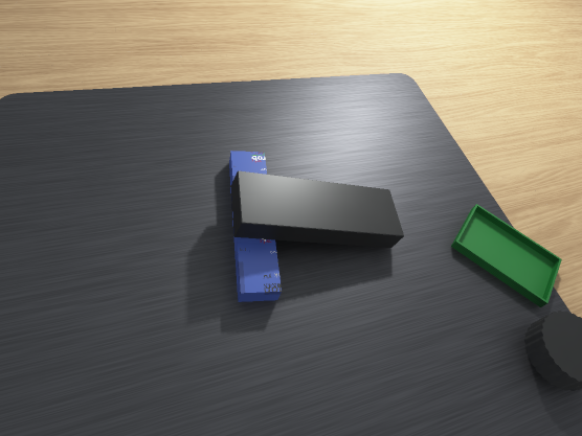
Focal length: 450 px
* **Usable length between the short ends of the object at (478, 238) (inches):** 3.5
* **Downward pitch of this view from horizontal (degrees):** 55
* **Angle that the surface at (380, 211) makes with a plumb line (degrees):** 81
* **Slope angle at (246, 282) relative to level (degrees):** 0
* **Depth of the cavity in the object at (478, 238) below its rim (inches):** 0.3
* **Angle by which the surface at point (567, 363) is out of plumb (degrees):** 90
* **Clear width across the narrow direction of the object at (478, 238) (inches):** 2.2
